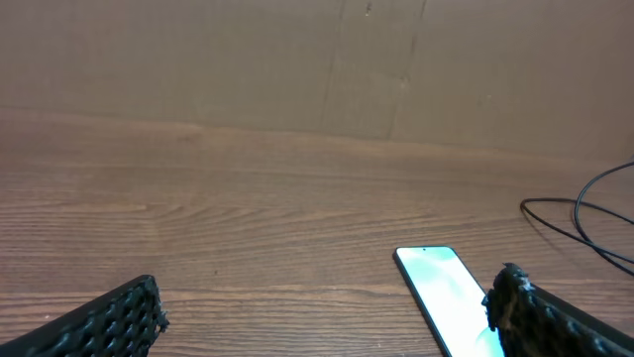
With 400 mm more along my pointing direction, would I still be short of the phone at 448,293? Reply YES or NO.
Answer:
NO.
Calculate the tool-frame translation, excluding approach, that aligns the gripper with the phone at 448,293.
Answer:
Move the gripper 131 mm right and 170 mm down.
